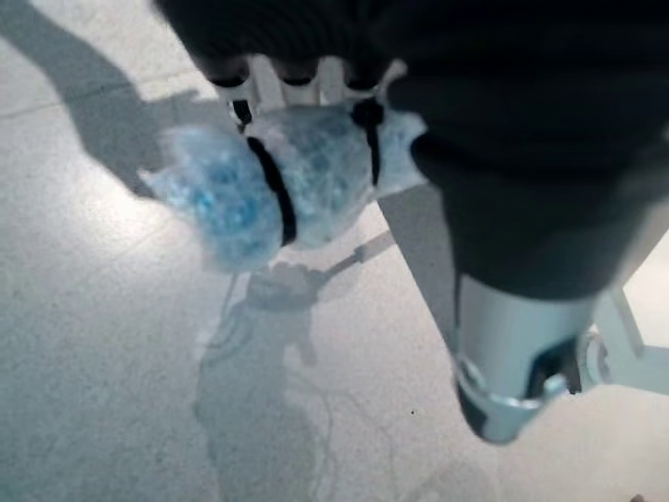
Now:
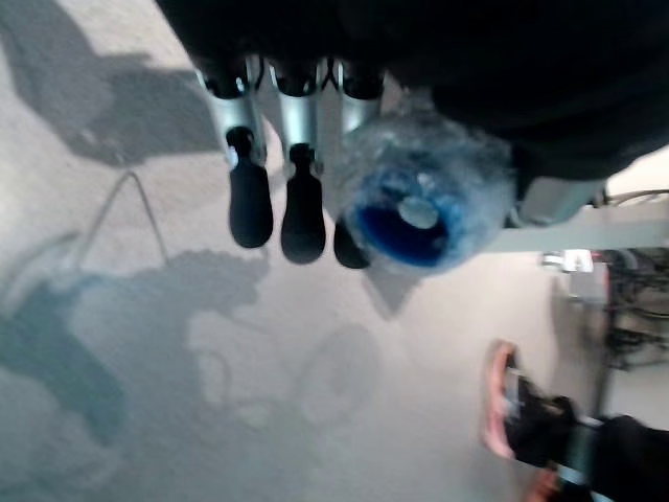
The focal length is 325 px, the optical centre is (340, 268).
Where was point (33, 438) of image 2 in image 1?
[108, 485]
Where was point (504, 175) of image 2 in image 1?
on the gripper
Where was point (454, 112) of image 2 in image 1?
on the gripper
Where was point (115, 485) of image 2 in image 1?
out of view
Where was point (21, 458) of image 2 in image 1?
out of view
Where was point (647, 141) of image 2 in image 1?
on the gripper
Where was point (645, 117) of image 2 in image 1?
on the gripper
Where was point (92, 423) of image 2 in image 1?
[159, 484]
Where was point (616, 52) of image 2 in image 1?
on the gripper
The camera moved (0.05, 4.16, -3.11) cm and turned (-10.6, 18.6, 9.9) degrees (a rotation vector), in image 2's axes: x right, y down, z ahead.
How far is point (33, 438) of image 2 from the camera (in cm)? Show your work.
In image 1: (108, 485)
Lens distortion: small
Corrected for the turn = (108, 485) rotated by (10.6, -18.6, -9.9) degrees = (-4, 509)
Parallax in y = 509 - 438 = 71 px
Pixels from centre = 509 - 268 = 241 px
Depth = (focal length · move down - pixels from centre · move ahead) / parallax = (325 · 4.16 - 241 · (-3.11)) / 71 = (1352 - (-749.51)) / 71 = 2101.51 / 71 = 29.6 cm
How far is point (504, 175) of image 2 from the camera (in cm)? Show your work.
In image 1: it moves with the camera, so can't triangulate
Estimated depth ≈ 10.4 cm
